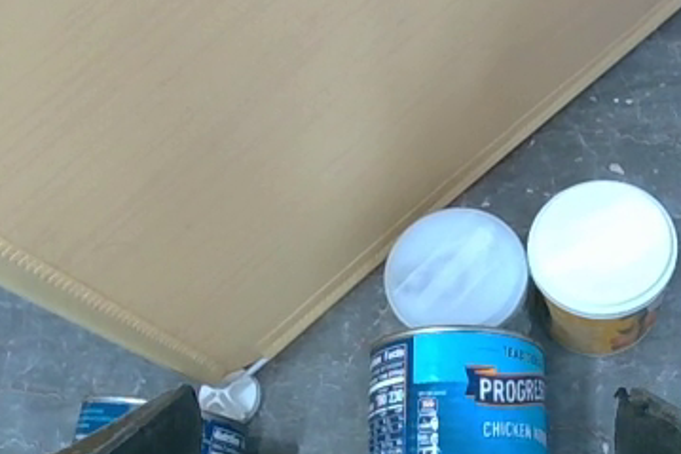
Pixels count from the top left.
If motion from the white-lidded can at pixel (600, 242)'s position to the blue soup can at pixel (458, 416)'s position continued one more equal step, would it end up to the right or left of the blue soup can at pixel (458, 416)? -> left
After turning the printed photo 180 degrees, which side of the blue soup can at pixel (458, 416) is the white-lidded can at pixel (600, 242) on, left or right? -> left
